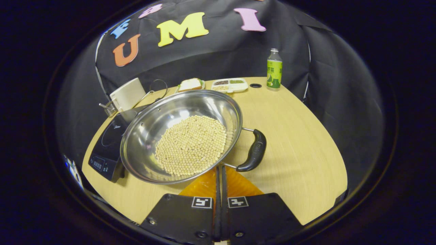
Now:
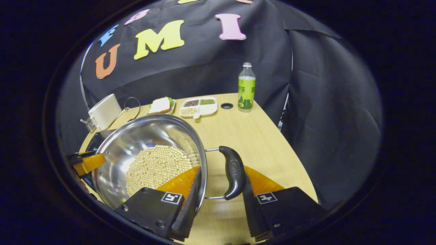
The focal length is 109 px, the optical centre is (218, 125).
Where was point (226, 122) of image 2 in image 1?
[257, 98]
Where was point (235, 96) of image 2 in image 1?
[262, 79]
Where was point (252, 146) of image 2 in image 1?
[285, 115]
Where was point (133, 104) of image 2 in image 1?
[159, 86]
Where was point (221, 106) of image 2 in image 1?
[250, 85]
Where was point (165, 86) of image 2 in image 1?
[192, 69]
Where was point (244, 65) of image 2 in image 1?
[272, 50]
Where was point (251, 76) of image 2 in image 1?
[278, 59]
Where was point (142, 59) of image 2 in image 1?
[167, 46]
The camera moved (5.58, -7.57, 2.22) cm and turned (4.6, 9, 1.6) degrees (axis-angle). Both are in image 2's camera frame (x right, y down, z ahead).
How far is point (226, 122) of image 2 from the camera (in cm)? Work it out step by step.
Match in image 1: (257, 98)
Lens distortion: too large to triangulate
Depth ≈ 37.4 cm
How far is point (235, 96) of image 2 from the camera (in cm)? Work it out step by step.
Match in image 1: (262, 79)
Lens distortion: too large to triangulate
Depth ≈ 54.5 cm
